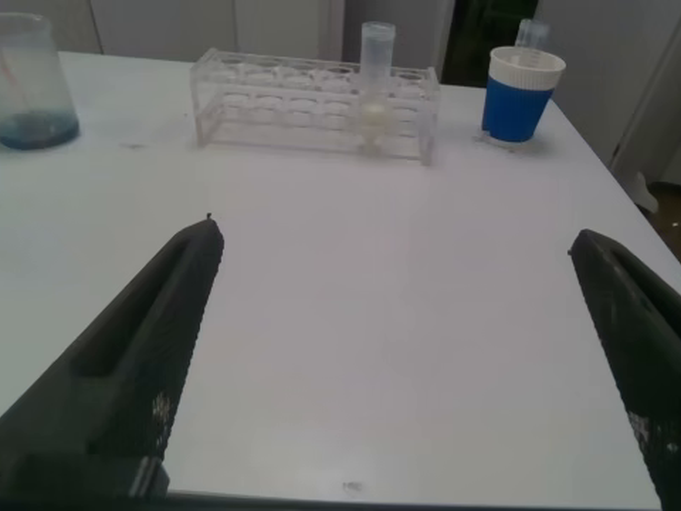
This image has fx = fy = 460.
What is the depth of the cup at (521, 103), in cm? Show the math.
Real size: about 9.8 cm
Edge pixels: (516, 143), (529, 49)
Size in pixels = sqrt((529 - 516)^2 + (143 - 49)^2) = 95 px
Depth = focal length * real size / size in pixels = 460 * 9.8 / 95 = 47.5 cm
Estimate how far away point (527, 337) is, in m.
0.305
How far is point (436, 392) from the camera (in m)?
0.266
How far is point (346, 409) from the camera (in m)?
0.253
